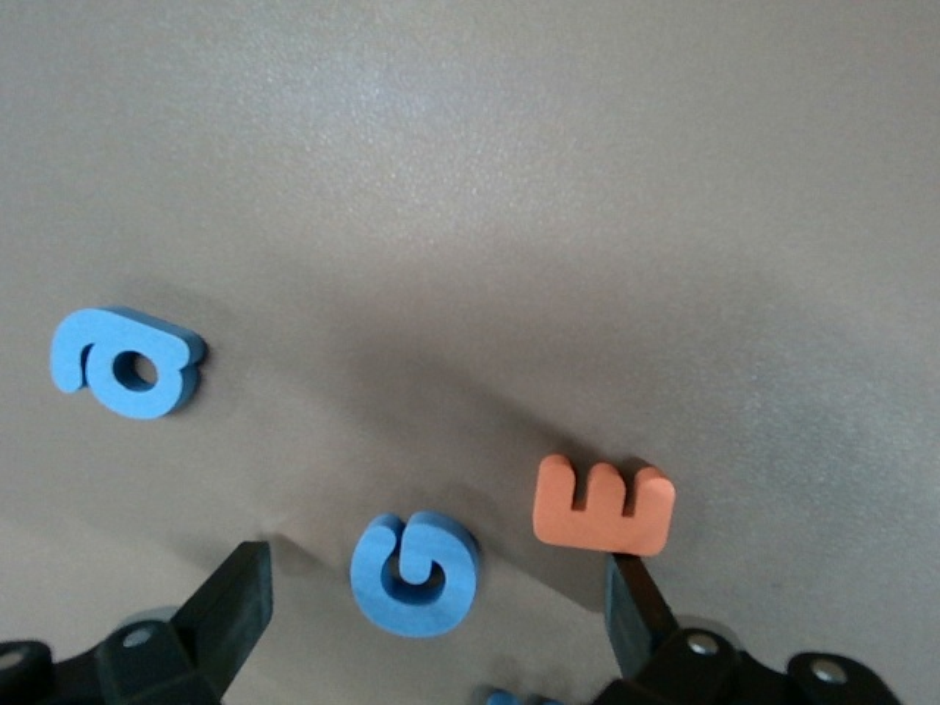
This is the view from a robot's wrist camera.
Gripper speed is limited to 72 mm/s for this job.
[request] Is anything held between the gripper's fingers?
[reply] No, nothing is gripped.
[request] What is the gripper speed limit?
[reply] 72 mm/s
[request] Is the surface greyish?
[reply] Yes, it is.
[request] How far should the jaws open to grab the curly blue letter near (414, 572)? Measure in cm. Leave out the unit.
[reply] 3.2
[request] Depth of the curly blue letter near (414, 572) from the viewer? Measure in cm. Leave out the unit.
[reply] 14.2
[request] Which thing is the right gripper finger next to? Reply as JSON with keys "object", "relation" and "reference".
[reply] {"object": "right gripper finger", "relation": "next to", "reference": "orange letter"}
